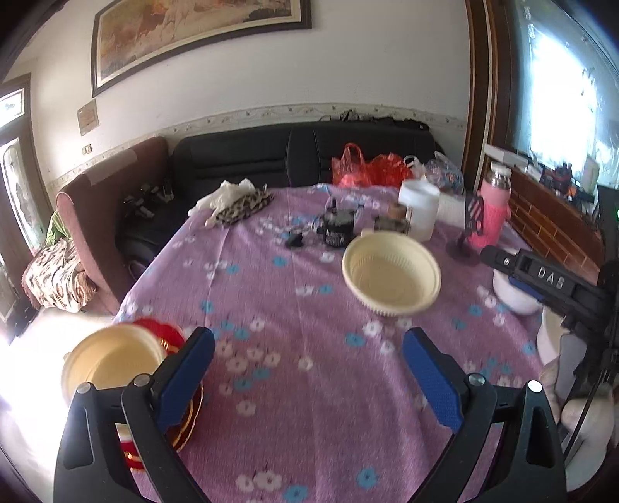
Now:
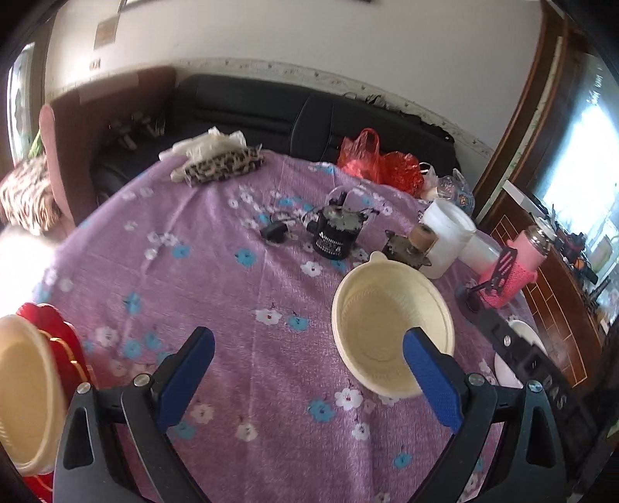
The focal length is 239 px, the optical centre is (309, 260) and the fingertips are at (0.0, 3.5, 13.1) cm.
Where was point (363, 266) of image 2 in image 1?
[356, 240]
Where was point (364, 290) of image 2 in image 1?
[365, 257]
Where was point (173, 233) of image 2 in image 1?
[223, 260]
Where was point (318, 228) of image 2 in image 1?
[324, 230]
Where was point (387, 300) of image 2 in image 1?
[383, 260]
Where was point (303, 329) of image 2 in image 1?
[330, 292]
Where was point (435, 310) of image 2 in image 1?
[422, 258]
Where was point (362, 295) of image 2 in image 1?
[365, 260]
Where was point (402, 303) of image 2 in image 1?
[394, 259]
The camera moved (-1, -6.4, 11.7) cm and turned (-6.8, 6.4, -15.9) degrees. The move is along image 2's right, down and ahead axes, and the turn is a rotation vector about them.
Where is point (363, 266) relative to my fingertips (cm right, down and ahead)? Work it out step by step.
Match in image 1: (356, 240)
Lens distortion: small
Corrected for the turn = (356, 240) rotated by (6.8, -6.4, 15.9) degrees = (337, 222)
Disparity in y = 222 − 266 = -44 px
Pixels from centre = 222 − 260 = -38 px
Depth = (focal length × move down − pixels from centre × move ahead) ÷ disparity = (239 × (-6.4) − (-38) × 11.7) ÷ (-44) = (-1529.6 − (-444.6)) ÷ (-44) = -1085 ÷ (-44) = 24.7 cm
Right of the camera = (x − centre x) × depth ÷ focal length = (363 − 309) × 24.7 ÷ 239 = 5.6 cm
Down from the camera = (y − centre y) × depth ÷ focal length = (266 − 260) × 24.7 ÷ 239 = 0.6 cm
Offset = (right, down, depth) − fingertips = (5.6, 0.6, 24.7) − (0.0, 3.5, 13.1) = (5.6, -2.9, 11.6) cm
Would the fingertips close on that exact spot? no
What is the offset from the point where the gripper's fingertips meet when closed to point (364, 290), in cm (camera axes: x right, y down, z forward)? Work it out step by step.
Match in image 1: (365, 257)
Lens distortion: small
Corrected for the turn = (365, 257) rotated by (6.8, -6.4, 15.9) degrees = (341, 241)
Disparity in y = 241 − 290 = -49 px
Pixels from centre = 241 − 260 = -19 px
Depth = (focal length × move down − pixels from centre × move ahead) ÷ disparity = (239 × (-6.4) − (-19) × 11.7) ÷ (-49) = (-1529.6 − (-222.3)) ÷ (-49) = -1307.3 ÷ (-49) = 26.7 cm
Right of the camera ≈ 6.3 cm
Down from the camera ≈ 3.4 cm
Offset = (right, down, depth) − fingertips = (6.3, 3.4, 26.7) − (0.0, 3.5, 13.1) = (6.3, -0.1, 13.6) cm
Would the fingertips close on that exact spot? no
